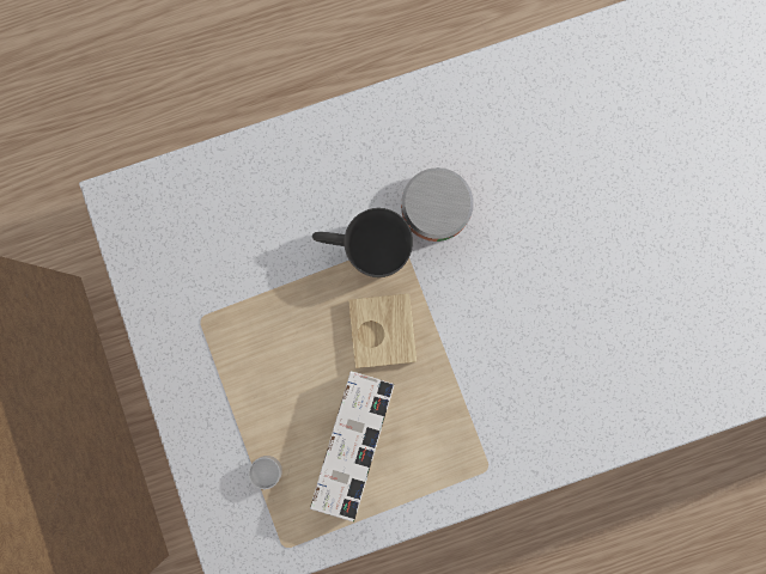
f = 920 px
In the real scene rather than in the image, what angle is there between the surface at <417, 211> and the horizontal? 0°
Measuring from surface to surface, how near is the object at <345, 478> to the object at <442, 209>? 177 millimeters
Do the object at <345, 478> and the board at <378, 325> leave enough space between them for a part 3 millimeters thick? Yes
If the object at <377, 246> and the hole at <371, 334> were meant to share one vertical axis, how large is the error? 105 millimeters
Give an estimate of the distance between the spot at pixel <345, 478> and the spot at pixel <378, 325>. 183 millimeters
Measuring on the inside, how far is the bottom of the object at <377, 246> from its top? 58 millimeters
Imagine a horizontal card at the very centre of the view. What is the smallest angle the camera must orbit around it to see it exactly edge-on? 86°
